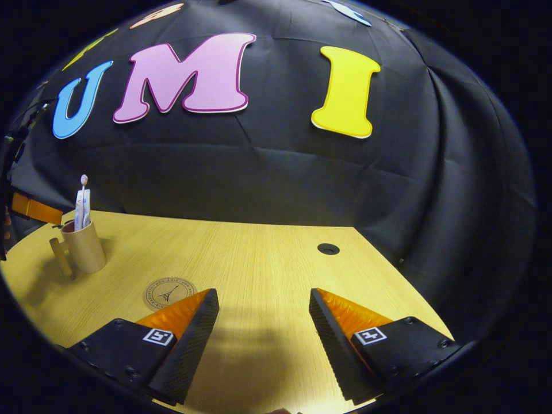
Input: In this image, which is closer: the point at x=322, y=149 or the point at x=274, y=223?
Output: point at x=322, y=149
Input: How far away from the viewer does the point at x=342, y=218 sit? Measure in cm.
Output: 55.5
Input: How much distance separates the camera from the point at x=296, y=145? Measure in cm.
Output: 42.3
